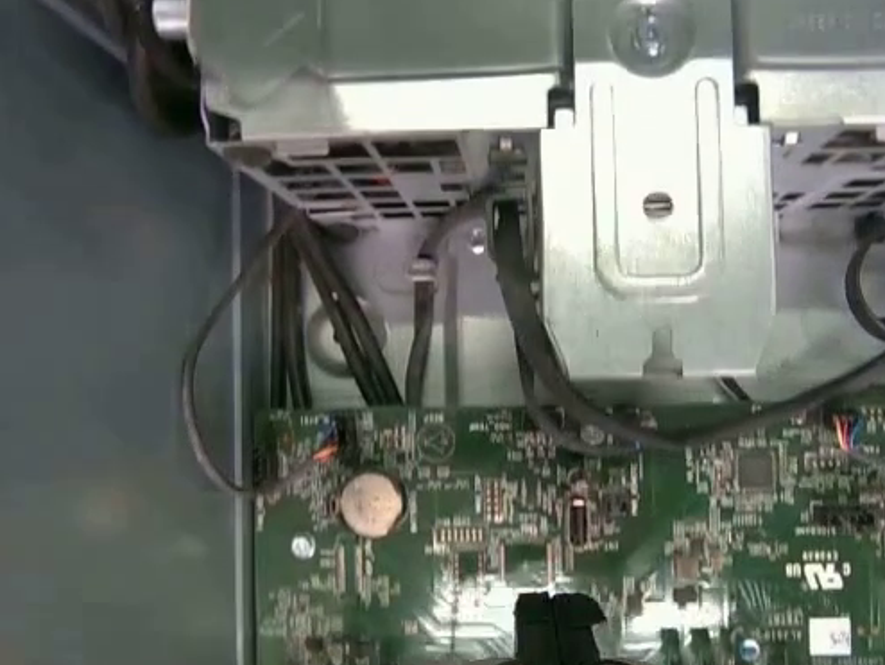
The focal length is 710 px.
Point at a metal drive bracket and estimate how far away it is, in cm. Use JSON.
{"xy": [658, 219], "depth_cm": 14.8}
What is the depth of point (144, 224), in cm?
17.4
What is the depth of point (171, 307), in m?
0.19
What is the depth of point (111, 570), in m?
0.16
